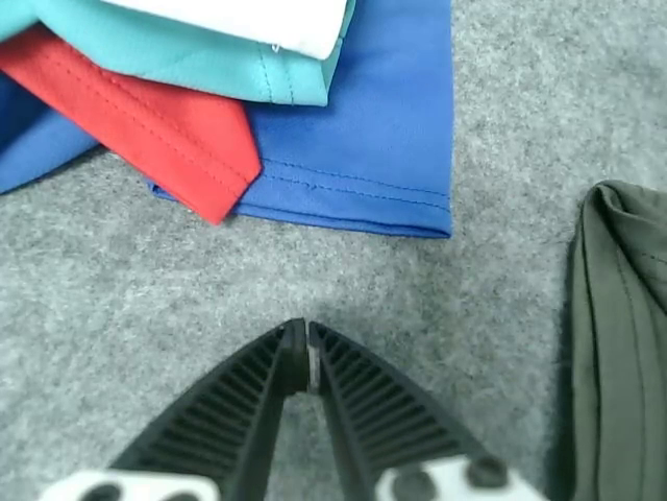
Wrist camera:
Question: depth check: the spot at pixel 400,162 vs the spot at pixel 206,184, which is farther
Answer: the spot at pixel 400,162

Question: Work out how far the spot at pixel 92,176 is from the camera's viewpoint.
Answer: 0.153 m

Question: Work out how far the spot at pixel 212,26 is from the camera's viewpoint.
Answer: 0.119 m

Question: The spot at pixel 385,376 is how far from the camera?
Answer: 0.101 m

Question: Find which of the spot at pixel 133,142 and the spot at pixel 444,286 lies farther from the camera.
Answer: the spot at pixel 444,286

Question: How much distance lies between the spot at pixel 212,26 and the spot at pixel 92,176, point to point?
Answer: 0.067 m

